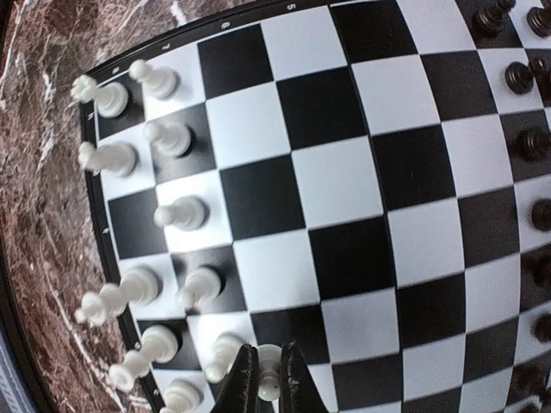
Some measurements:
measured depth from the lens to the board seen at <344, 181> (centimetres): 11.3
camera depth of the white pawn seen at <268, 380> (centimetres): 7.3
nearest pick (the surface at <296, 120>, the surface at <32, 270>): surface at <296, 120>
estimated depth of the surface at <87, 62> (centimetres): 15.4
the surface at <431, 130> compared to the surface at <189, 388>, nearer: surface at <431, 130>
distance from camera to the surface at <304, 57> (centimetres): 11.4
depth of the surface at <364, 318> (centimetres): 11.5
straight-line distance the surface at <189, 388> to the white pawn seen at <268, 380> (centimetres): 8.4
